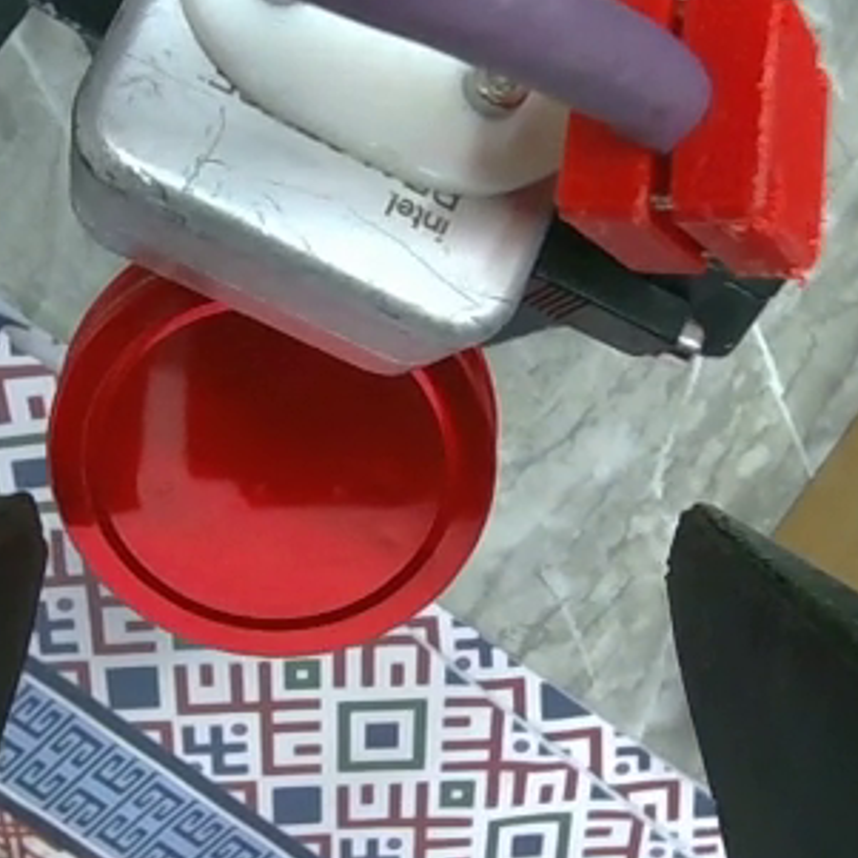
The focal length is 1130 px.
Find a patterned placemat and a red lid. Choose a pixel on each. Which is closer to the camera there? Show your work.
Patterned placemat: at (235, 833), depth ≈ 33.4 cm
Red lid: at (280, 500), depth ≈ 15.7 cm
Compare the depths: 15.7 < 33.4
Closer: red lid
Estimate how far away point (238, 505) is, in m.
0.157
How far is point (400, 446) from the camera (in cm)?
15.4
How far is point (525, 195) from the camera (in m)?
0.098
